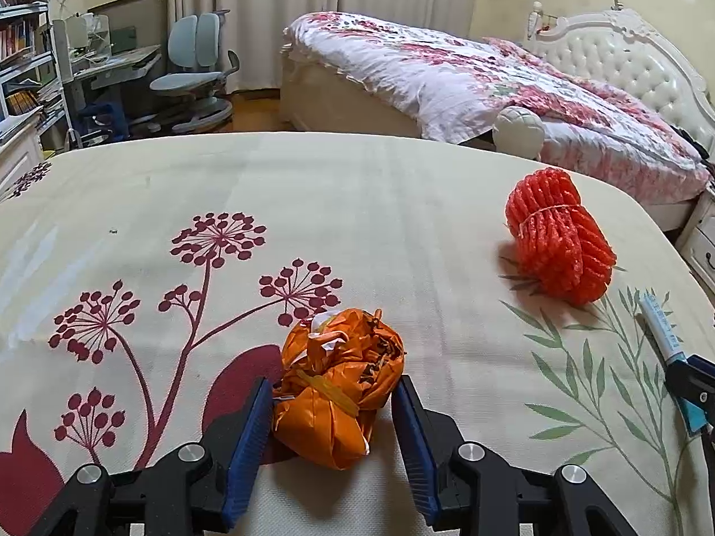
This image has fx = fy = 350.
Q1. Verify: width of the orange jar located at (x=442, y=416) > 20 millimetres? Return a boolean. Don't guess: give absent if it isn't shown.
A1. absent

